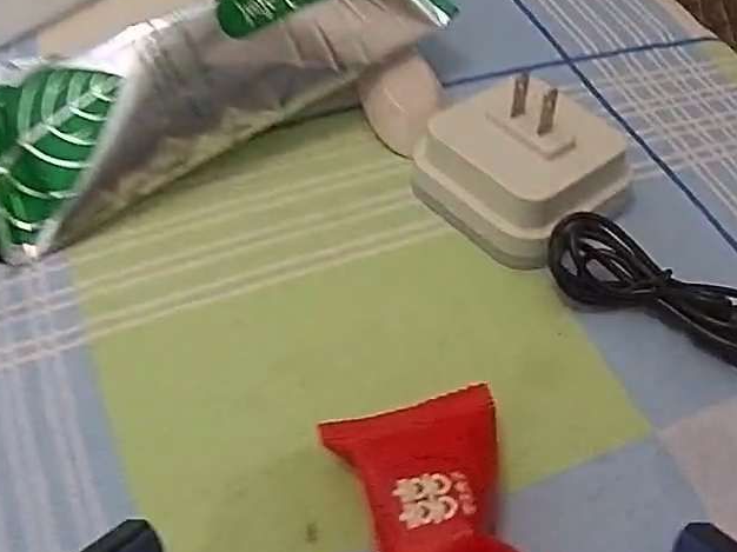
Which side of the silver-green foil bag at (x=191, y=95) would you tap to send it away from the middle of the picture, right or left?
right
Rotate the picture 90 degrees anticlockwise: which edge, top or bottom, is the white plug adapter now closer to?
top
